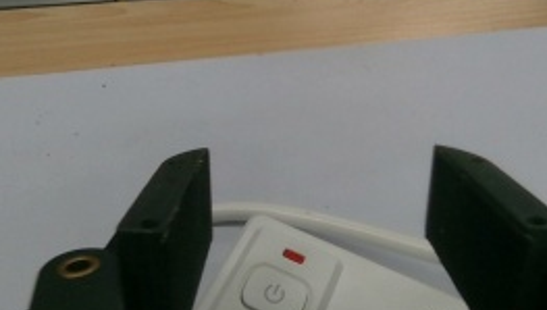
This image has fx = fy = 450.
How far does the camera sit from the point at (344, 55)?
253 mm
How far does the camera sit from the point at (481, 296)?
79 mm
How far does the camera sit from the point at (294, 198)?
187 mm
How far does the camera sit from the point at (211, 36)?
290 mm
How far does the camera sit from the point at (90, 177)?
186 mm
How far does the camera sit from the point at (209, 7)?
312 mm
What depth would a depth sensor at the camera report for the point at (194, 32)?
292 mm
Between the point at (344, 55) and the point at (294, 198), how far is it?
103 mm
